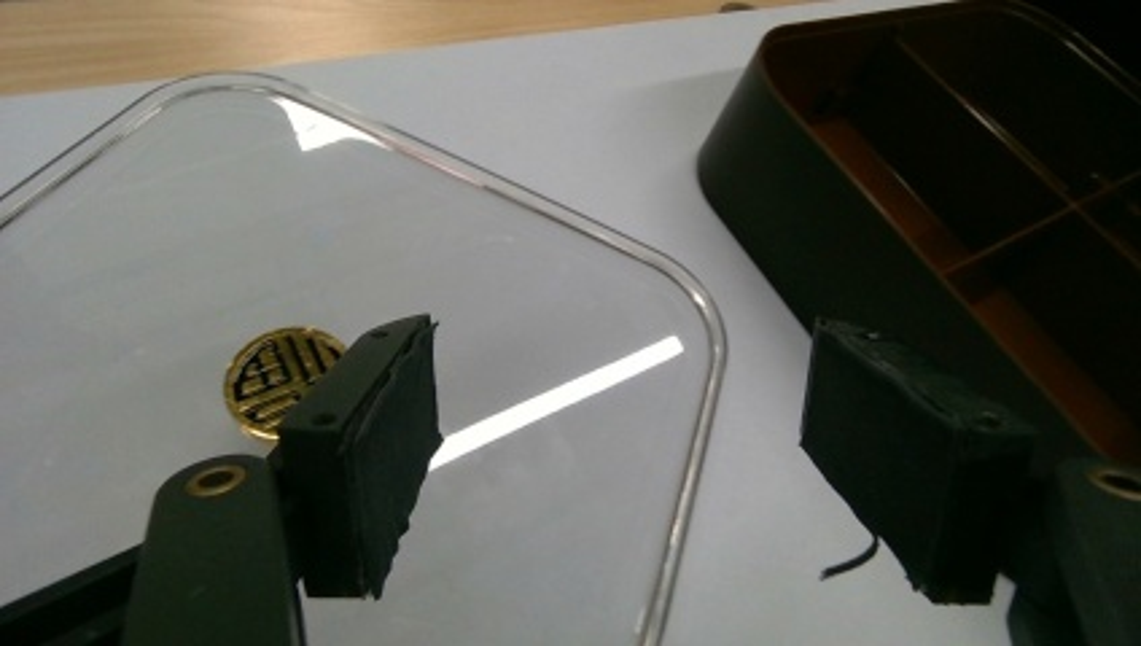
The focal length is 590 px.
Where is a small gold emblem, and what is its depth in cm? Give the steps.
Position in the image: (291, 356)
Opposite edges: (237, 421), (308, 330)
Size in the image = √((308 - 237)² + (421 - 330)²) = 115 px
Actual size ≈ 3.0 cm
Depth = focal length × actual size / size in the image = 590 × 3.0 / 115 = 15.4 cm
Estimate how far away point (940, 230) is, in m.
0.310
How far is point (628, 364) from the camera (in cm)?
22.2
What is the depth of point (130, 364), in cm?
17.9
